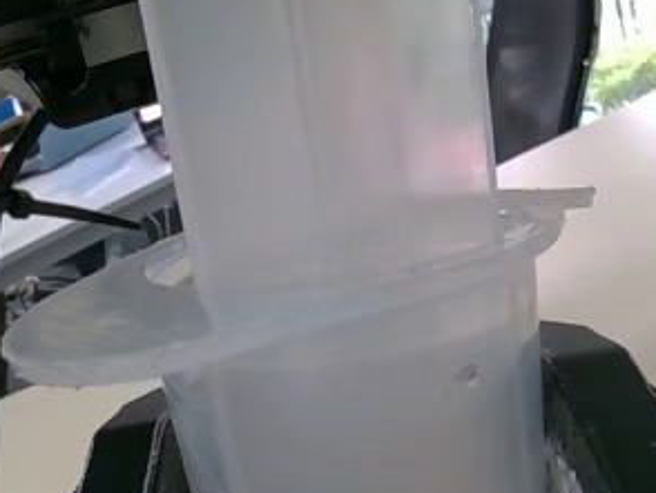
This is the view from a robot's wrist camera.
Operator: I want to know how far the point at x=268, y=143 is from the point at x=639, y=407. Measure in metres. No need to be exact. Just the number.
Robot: 0.04
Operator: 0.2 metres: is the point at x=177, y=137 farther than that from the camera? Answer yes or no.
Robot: no
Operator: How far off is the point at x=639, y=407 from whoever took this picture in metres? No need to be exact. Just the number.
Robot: 0.07
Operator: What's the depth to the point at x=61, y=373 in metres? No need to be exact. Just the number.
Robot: 0.07
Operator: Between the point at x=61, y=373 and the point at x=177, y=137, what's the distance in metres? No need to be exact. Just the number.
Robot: 0.02
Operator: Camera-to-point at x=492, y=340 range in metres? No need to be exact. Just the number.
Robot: 0.07
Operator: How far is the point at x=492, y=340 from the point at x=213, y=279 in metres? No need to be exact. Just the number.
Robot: 0.02
